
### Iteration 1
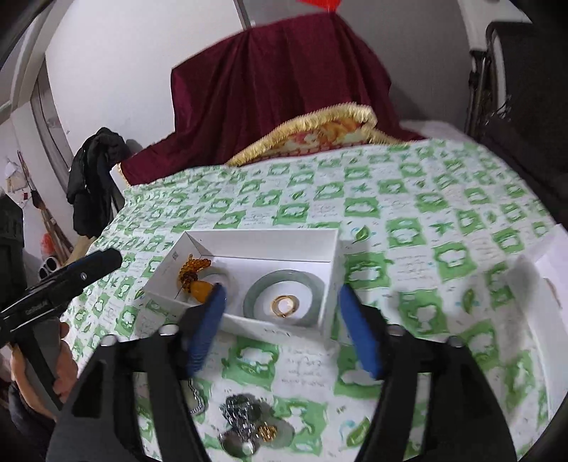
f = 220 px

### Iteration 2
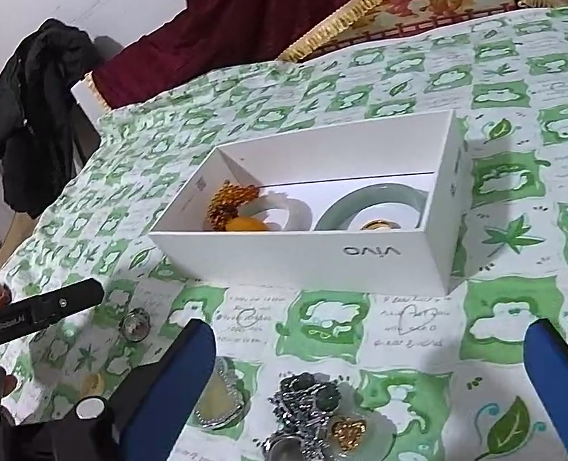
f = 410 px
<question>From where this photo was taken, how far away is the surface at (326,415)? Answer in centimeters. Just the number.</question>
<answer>15.5</answer>
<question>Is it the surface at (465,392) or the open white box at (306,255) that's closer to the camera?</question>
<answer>surface at (465,392)</answer>
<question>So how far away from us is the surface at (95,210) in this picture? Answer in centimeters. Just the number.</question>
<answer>47.7</answer>
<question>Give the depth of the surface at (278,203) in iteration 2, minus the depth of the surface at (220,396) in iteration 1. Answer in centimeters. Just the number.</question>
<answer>15.5</answer>
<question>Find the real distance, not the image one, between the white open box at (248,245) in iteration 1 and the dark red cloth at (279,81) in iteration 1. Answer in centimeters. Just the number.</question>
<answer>32.0</answer>
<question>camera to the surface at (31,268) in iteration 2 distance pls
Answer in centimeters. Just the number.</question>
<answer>45.8</answer>
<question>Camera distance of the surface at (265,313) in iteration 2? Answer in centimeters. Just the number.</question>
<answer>22.3</answer>
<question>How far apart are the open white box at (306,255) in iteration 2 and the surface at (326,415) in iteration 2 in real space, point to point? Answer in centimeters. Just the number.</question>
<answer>7.7</answer>
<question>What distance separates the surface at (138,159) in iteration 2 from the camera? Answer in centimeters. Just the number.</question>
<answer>53.1</answer>
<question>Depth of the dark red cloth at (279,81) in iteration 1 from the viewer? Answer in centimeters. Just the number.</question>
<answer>34.2</answer>
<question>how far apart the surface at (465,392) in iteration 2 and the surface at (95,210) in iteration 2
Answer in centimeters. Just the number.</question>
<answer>46.7</answer>
